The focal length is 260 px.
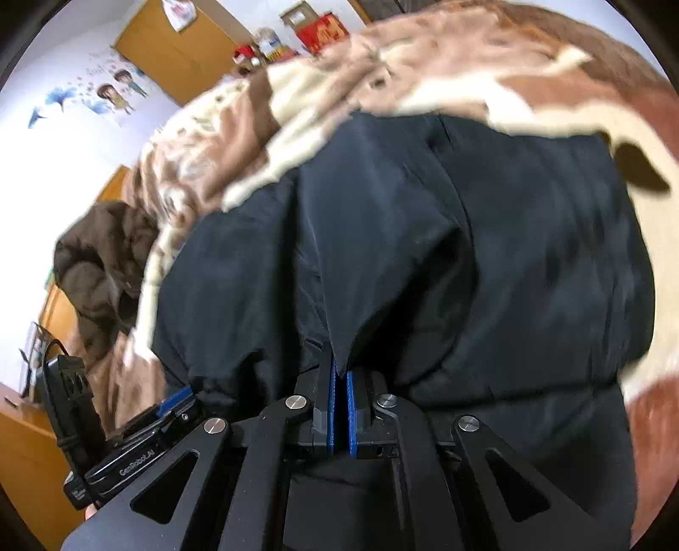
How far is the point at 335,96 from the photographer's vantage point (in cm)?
41.9

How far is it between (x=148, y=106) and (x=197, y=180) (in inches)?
76.09

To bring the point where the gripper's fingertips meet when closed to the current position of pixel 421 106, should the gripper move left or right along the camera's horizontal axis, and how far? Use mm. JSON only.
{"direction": "right", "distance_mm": 111}

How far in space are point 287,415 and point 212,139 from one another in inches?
26.41

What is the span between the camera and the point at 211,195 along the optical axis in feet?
1.853

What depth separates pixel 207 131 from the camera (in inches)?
21.14

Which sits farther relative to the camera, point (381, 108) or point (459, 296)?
point (381, 108)

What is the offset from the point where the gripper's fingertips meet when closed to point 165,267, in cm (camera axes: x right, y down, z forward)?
(-42.7, -8.1, 41.4)

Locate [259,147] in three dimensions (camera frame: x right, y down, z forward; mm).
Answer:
(-168, -300, 491)

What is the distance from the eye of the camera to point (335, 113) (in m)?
0.423

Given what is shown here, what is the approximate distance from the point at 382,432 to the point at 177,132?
0.788 meters

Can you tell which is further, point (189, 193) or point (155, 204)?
point (155, 204)

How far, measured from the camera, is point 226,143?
511mm

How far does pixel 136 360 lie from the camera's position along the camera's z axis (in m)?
0.478

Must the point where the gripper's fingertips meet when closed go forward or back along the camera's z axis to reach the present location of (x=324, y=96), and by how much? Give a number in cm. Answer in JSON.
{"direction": "forward", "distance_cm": 29.7}

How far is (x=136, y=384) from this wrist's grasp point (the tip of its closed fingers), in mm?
585

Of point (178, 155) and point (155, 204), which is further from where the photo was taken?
point (155, 204)

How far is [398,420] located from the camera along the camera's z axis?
70 millimetres

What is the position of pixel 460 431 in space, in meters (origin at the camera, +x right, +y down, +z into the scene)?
(0.036, 0.043, 0.062)

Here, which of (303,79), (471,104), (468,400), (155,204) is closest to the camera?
(468,400)

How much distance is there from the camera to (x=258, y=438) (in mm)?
63

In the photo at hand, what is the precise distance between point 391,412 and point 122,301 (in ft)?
2.265

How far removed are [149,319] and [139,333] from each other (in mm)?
56

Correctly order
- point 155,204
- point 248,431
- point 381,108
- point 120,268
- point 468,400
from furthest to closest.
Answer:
point 155,204 > point 120,268 > point 381,108 > point 468,400 > point 248,431

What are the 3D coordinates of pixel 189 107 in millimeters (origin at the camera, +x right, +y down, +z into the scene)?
(-449, -540, 558)

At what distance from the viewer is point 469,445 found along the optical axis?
5.6cm

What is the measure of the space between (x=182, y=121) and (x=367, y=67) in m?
0.517
